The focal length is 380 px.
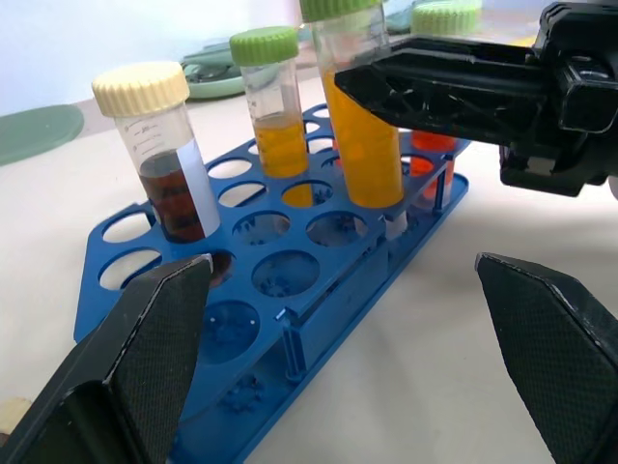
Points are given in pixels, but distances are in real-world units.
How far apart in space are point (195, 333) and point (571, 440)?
0.077m

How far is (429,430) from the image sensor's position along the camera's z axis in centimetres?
13.9

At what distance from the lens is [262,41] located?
0.176m

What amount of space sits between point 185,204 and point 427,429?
0.132 meters

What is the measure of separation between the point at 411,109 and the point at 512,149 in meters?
0.037

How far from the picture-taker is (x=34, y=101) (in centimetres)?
54.6

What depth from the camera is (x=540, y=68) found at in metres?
0.121

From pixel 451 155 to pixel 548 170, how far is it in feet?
0.301

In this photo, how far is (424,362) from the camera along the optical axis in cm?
16.3

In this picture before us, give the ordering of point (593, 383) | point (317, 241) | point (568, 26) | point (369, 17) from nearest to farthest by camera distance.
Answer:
point (593, 383) < point (568, 26) < point (369, 17) < point (317, 241)

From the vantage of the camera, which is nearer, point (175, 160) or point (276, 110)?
point (175, 160)

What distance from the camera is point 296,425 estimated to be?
148mm

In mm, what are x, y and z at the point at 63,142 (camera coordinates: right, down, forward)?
(-282, -105, 435)

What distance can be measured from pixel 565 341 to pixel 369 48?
11.6 centimetres

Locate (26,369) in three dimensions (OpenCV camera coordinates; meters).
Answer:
(-0.135, 0.065, 0.181)

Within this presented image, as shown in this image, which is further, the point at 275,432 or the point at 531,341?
the point at 275,432

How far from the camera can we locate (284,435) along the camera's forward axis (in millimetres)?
145

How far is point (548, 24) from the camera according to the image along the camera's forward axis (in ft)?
0.388

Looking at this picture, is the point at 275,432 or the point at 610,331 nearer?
the point at 610,331

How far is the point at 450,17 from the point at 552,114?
0.091 m

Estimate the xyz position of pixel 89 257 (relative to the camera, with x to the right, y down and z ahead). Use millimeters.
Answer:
(-103, 11, 178)

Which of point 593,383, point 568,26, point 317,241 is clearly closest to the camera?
point 593,383

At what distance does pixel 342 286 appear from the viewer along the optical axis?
0.157 meters
